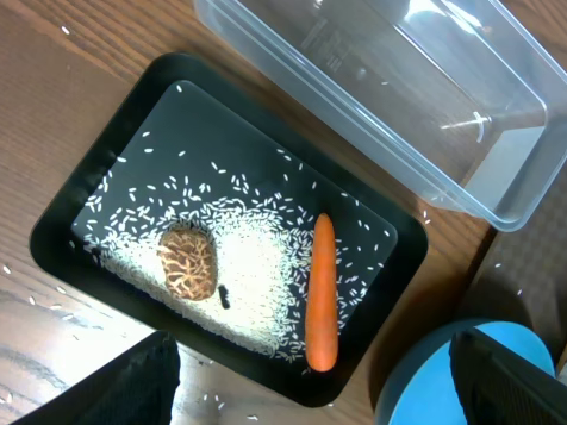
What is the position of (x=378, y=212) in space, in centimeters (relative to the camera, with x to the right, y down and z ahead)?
(9.1, 0.0, 36.2)

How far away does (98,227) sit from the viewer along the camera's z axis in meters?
0.321

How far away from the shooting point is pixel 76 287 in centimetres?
30.1

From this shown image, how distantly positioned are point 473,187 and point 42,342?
15.57 inches

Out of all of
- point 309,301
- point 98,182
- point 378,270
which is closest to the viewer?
point 98,182

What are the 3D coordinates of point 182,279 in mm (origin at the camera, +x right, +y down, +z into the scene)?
(-78, 53, 313)

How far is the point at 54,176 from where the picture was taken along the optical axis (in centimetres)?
31.5

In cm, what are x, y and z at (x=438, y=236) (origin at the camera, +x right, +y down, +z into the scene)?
(15.7, 2.4, 37.9)

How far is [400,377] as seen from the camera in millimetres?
337

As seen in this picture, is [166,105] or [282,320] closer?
[166,105]

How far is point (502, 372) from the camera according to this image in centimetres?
7.1

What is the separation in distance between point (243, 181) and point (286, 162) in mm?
41

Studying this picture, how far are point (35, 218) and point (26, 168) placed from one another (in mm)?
39

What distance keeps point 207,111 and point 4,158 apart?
156 mm

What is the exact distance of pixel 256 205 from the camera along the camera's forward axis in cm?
34.2

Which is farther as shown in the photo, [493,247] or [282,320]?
[493,247]

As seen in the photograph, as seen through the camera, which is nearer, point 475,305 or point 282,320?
point 282,320

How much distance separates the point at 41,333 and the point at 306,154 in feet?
0.854

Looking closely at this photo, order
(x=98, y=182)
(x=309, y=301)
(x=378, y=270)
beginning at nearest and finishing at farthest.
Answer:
(x=98, y=182), (x=309, y=301), (x=378, y=270)

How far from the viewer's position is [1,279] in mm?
314

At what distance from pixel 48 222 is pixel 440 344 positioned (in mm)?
329

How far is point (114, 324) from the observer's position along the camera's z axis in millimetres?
330

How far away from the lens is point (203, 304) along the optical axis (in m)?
0.338
